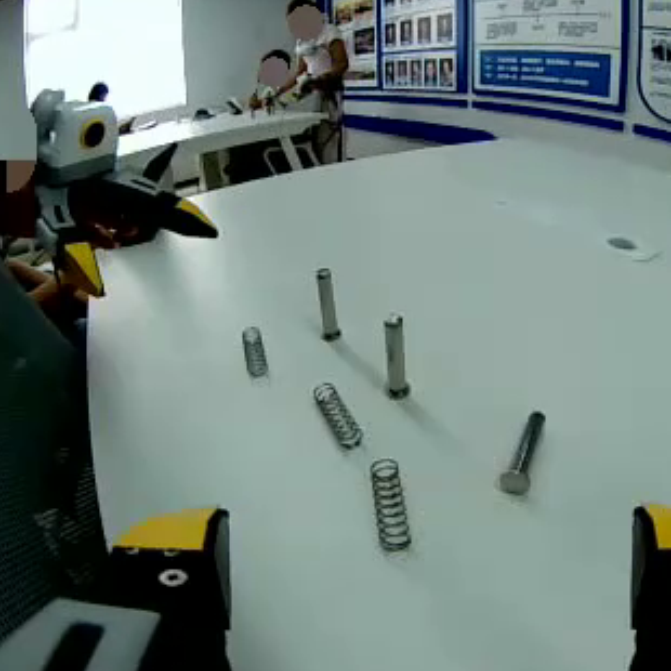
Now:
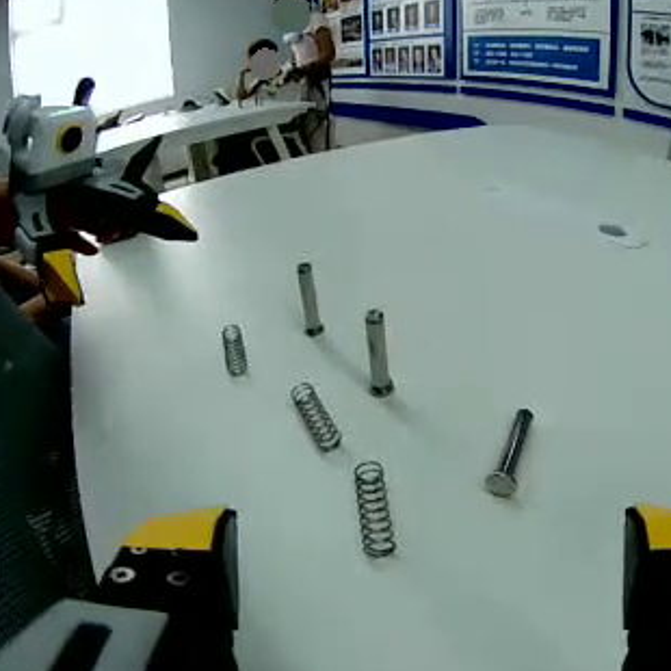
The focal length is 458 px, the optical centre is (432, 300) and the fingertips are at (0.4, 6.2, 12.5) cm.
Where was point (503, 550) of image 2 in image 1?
[513, 549]
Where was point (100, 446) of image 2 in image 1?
[117, 443]
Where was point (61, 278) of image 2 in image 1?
[82, 269]
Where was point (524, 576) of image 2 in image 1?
[535, 572]
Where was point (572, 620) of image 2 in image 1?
[578, 620]
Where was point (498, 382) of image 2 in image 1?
[509, 385]
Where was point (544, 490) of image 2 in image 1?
[554, 490]
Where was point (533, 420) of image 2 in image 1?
[544, 422]
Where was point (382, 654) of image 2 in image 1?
[394, 647]
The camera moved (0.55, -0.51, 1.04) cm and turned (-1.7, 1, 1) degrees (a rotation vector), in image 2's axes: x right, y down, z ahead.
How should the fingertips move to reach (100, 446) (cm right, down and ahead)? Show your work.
Match in image 1: (117, 443)
Lens distortion: too large to triangulate
Depth ~ 23.5 cm
Right of the camera ~ -22.2 cm
Down from the camera ~ 9.8 cm
From the fingertips = (right, down, depth) - fingertips = (-22.2, 9.8, 23.5) - (0.4, 6.2, 12.5) = (-22.6, 3.6, 11.0) cm
Would the fingertips close on that exact spot? no
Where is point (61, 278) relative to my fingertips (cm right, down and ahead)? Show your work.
Match in image 1: (82, 269)
Lens distortion: too large to triangulate
Depth ~ 21.8 cm
Right of the camera ~ -23.3 cm
Down from the camera ~ -1.4 cm
From the fingertips = (right, down, depth) - fingertips = (-23.3, -1.4, 21.8) - (0.4, 6.2, 12.5) = (-23.7, -7.6, 9.3) cm
Would the fingertips close on that exact spot? no
